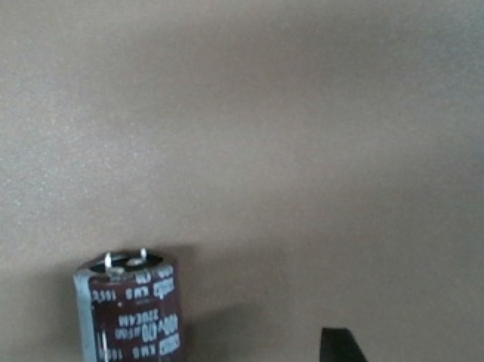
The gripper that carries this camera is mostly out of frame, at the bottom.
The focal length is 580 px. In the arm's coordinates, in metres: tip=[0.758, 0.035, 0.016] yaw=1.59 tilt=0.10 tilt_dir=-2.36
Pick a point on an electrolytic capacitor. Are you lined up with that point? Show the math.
Electrolytic capacitor: at (128, 290)
Spot straight below the gripper: (150, 358)
Error right in the picture ~ -0.004 m
Error up in the picture ~ 0.023 m
Picture right, in the arm's axes = (cos(yaw), sin(yaw)) = (cos(1.59), sin(1.59)) = (-0.019, 1.000)
Picture up, in the arm's axes = (-sin(yaw), cos(yaw)) = (-1.000, -0.019)
Move = error right * picture right + error up * picture up = -0.004 * (-0.019, 1.000) + 0.023 * (-1.000, -0.019) = (-0.023, -0.004) m
Goal = tip + move = (0.758, 0.035) + (-0.023, -0.004) = (0.735, 0.031) m
Distance to move = sqrt((-0.023)**2 + (-0.004)**2) = 0.023 m
Lined up (within 0.02 m)? 0.023 >= 0.02, so no
